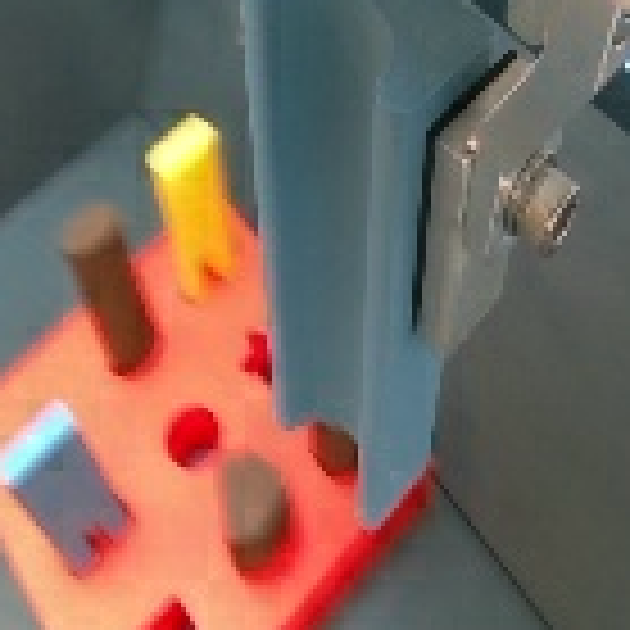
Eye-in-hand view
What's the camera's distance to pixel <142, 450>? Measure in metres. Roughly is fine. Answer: 0.46
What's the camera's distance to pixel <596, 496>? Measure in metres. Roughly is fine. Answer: 0.42
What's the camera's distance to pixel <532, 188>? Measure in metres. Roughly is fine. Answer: 0.11
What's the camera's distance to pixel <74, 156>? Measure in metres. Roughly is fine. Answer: 0.64
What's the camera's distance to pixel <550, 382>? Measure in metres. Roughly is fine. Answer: 0.43
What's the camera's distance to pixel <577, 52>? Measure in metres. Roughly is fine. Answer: 0.11
